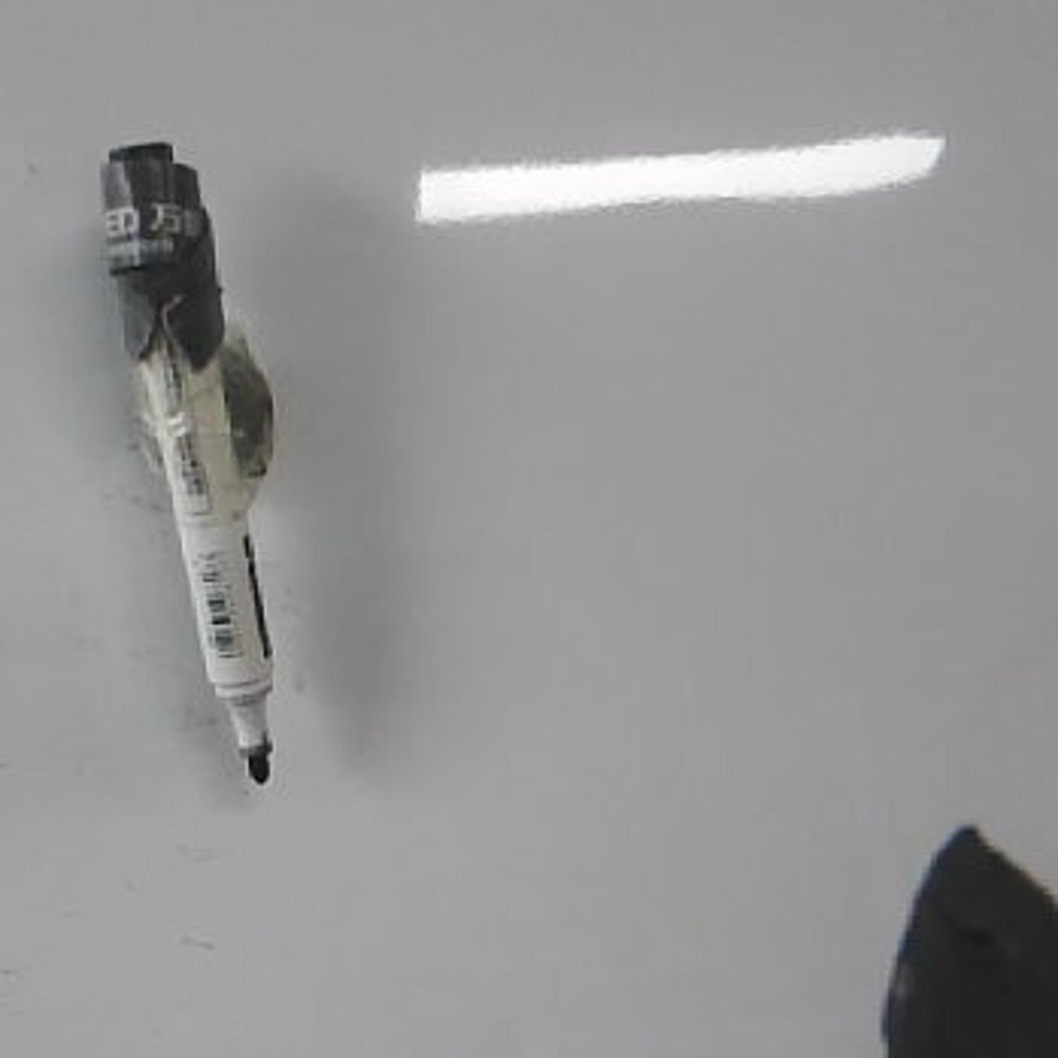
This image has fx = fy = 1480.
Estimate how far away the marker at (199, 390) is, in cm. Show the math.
True size ≈ 11.1 cm
Endpoints: (139, 147), (272, 679)
Size in the image = √((272 - 139)² + (679 - 147)²) = 548 px
Depth = focal length · true size / size in the image = 1480 · 11.1 / 548 = 30.0 cm
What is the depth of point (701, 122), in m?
0.316
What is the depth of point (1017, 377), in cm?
33.3
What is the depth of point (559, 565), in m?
0.339
